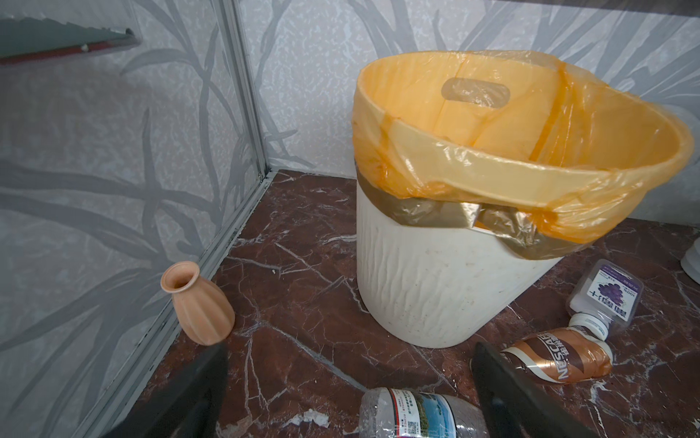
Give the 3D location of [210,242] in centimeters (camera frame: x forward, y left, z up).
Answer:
(53.4, 30.0, -5.0)

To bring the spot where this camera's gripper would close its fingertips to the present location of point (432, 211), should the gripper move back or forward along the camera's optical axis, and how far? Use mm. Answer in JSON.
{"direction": "forward", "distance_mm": 94}

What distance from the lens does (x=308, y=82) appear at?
53.3 cm

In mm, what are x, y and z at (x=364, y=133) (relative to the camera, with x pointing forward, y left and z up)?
(202, -13, 65)

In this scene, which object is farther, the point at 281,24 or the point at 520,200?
the point at 281,24

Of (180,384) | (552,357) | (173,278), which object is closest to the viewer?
(180,384)

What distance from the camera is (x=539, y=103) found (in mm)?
303

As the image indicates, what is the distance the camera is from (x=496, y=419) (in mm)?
80

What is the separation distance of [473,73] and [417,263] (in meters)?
0.27

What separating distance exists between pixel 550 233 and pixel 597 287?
0.35m

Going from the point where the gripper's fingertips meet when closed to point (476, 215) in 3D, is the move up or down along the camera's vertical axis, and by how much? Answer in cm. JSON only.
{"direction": "up", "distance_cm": 5.2}

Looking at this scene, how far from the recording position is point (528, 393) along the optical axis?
67 millimetres

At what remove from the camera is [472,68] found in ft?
1.09

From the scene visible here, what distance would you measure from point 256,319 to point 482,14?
60.1 centimetres

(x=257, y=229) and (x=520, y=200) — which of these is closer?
(x=520, y=200)

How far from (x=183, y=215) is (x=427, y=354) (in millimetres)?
466

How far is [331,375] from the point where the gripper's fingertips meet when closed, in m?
0.28

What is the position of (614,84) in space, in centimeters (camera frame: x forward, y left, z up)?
(45.0, -48.9, 22.8)

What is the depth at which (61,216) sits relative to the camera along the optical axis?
276 mm

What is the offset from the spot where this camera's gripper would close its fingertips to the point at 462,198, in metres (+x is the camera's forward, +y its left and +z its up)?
(0.074, -0.079, 0.063)

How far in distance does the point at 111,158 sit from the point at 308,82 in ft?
1.21

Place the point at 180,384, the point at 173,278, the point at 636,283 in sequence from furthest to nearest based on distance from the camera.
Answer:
the point at 636,283 → the point at 173,278 → the point at 180,384

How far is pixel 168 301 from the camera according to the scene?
439 millimetres

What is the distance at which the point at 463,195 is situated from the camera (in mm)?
167

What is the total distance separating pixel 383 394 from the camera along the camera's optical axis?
0.26 metres

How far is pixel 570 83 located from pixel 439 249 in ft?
0.79

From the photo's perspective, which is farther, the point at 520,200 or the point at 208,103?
the point at 208,103
